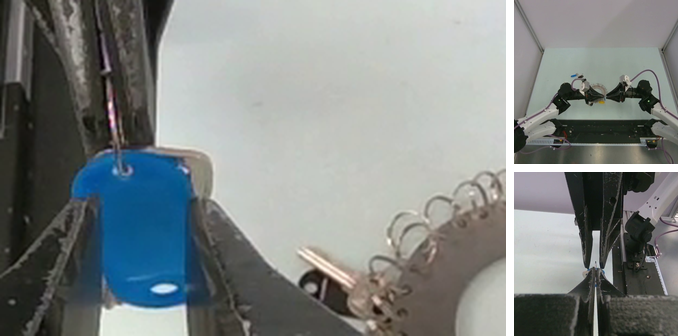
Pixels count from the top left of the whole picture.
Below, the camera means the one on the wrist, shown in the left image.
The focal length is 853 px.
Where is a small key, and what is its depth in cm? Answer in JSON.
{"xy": [139, 222], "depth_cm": 14.6}
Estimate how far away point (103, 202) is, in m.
0.146
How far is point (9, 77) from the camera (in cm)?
51.1
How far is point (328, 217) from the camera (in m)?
0.418
